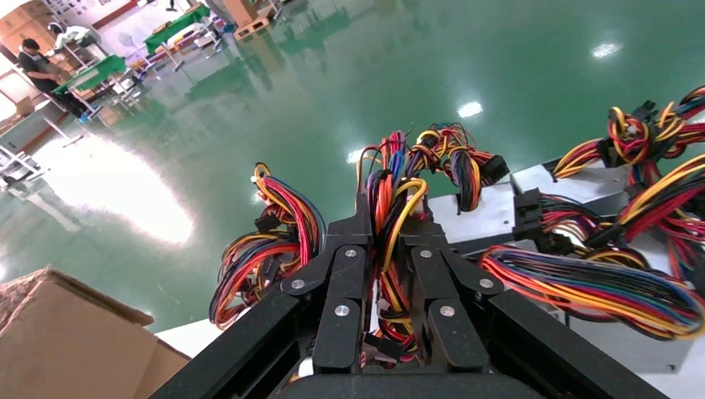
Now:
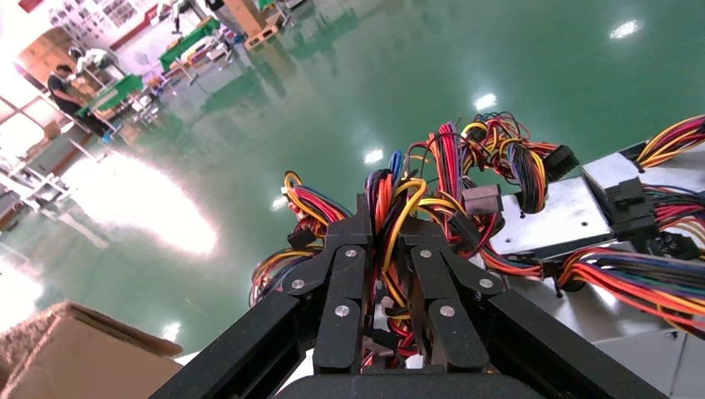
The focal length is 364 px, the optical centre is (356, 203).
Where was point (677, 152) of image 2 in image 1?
[582, 167]
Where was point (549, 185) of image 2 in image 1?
[483, 189]
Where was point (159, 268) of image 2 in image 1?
[132, 254]
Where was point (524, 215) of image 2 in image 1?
[460, 213]
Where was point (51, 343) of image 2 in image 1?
[32, 302]
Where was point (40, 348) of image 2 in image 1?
[22, 306]
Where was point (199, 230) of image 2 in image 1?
[176, 219]
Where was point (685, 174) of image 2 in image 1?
[586, 186]
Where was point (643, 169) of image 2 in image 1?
[556, 180]
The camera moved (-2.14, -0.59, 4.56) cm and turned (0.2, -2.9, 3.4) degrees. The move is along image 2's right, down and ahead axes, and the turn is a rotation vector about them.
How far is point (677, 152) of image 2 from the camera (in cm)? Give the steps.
Same point in image 1: (582, 167)
Lens distortion: small
Without the rotation = (582, 167) rotated by (-0.2, 2.9, -3.4) degrees = (606, 153)
Parallax in x = 606 - 677 = -71 px
Pixels from centre = 606 - 356 = 250 px
Depth = (focal length · move right - pixels from centre · move ahead) / parallax = (364 · (-2.14) - 250 · 4.56) / (-71) = (-778.96 - 1140) / (-71) = -1918.96 / (-71) = 27.0 cm
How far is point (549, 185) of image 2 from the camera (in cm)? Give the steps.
Same point in image 1: (483, 189)
Lens distortion: small
Without the rotation = (483, 189) rotated by (-0.2, 2.9, -3.4) degrees = (503, 182)
Parallax in x = 503 - 549 = -46 px
Pixels from centre = 503 - 356 = 147 px
Depth = (focal length · move right - pixels from centre · move ahead) / parallax = (364 · (-2.14) - 147 · 4.56) / (-46) = (-778.96 - 670.32) / (-46) = -1449.28 / (-46) = 31.5 cm
